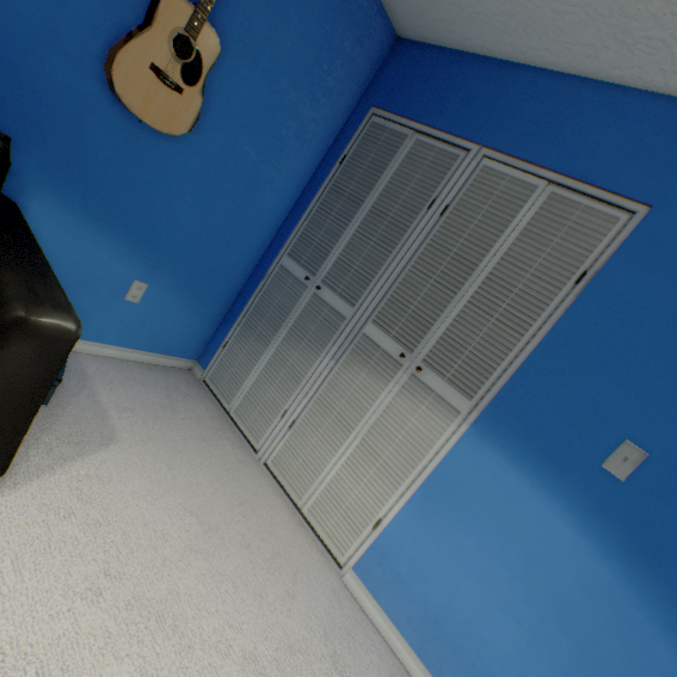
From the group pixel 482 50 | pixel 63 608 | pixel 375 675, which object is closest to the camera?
pixel 63 608

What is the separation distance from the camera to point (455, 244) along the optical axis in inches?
74.6

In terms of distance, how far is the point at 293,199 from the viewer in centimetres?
251

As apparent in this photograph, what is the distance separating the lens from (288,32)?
6.39ft

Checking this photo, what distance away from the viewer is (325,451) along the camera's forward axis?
6.71 feet

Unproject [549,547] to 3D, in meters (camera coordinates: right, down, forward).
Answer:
(0.81, 0.80, 1.42)

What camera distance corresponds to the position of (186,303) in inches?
95.8

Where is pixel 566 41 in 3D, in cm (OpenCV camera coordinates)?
(94, -122, 162)

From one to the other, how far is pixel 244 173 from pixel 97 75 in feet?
2.52

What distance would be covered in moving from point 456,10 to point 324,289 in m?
1.47

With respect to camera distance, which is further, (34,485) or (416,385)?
(416,385)

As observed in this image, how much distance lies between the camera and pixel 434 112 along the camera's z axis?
2.11 m

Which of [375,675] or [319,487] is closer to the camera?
[375,675]

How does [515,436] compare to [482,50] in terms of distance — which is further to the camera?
[482,50]

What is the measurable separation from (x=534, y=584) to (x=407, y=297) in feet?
4.38

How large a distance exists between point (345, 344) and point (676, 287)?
4.63 feet

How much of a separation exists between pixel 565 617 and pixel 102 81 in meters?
2.74

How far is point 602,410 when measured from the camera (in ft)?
4.70

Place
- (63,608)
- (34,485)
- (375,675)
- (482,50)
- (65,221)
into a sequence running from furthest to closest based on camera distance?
(482,50) → (65,221) → (375,675) → (34,485) → (63,608)

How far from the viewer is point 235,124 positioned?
2.03 metres

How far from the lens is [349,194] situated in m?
2.32

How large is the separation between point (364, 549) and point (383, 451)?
478 mm

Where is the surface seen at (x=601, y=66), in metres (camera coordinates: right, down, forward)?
(1.09, -1.12, 1.62)
